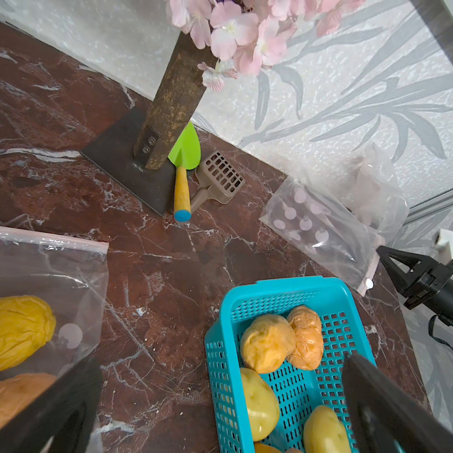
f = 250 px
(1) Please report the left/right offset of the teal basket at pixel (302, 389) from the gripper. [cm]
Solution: right by 13.3
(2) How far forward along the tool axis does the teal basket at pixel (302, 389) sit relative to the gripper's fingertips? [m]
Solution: 0.195
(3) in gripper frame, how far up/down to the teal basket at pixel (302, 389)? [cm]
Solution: down by 32.5
